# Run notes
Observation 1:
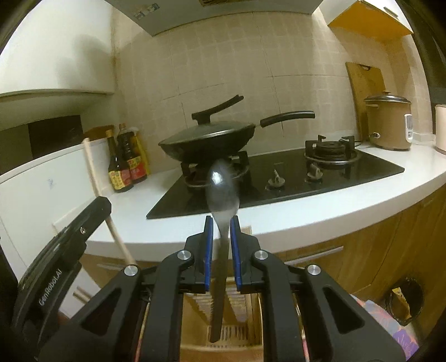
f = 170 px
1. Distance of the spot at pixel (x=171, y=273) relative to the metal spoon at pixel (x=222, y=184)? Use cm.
8.8 cm
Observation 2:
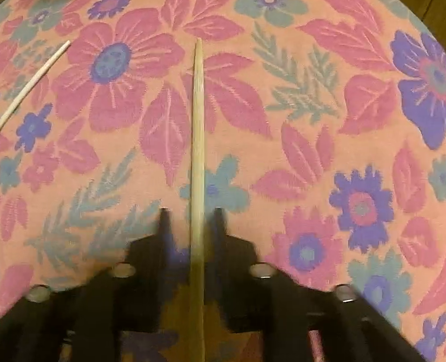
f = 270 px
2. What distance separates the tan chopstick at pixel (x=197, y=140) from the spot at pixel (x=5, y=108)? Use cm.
16.2 cm
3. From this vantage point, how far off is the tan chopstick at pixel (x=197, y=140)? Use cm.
14.7 cm
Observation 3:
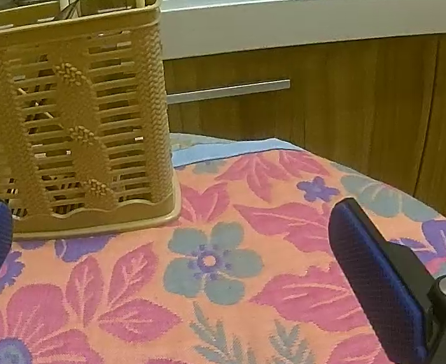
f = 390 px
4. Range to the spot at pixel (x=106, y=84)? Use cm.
20.1 cm
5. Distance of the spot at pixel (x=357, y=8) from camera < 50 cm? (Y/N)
Y
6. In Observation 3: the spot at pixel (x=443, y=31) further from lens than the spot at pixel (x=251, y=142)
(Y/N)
Y
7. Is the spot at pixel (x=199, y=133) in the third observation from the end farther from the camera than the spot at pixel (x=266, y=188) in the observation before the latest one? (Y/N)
Y
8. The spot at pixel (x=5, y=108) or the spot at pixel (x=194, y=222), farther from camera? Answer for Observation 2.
the spot at pixel (x=5, y=108)
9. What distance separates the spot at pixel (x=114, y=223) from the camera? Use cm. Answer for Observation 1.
38.1 cm
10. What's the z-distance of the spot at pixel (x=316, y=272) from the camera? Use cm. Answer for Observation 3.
22.6 cm
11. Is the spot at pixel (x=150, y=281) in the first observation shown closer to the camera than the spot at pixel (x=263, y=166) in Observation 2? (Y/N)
Y
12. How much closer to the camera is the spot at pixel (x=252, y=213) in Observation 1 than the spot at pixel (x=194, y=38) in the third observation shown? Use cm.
5.2 cm
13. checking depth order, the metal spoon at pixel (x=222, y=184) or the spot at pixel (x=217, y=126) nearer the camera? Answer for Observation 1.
the metal spoon at pixel (x=222, y=184)
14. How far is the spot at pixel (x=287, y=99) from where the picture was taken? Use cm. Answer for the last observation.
43.9 cm
